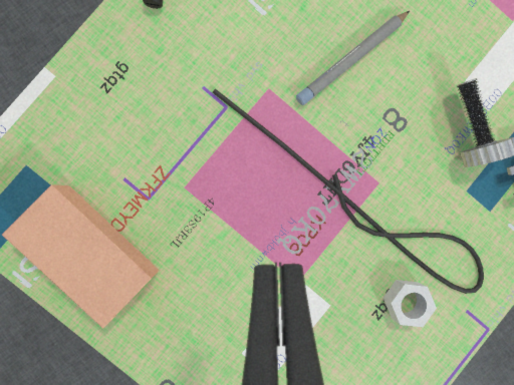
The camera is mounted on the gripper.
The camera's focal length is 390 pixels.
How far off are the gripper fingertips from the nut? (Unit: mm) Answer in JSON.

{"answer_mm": 235}

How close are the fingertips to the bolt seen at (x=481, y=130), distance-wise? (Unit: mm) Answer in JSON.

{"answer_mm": 254}

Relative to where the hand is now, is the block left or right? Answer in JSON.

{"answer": "left"}

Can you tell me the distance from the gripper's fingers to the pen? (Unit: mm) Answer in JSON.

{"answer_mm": 237}

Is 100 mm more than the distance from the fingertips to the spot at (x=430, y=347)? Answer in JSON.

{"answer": false}

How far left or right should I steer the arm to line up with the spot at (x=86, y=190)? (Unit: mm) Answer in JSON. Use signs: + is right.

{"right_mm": -144}

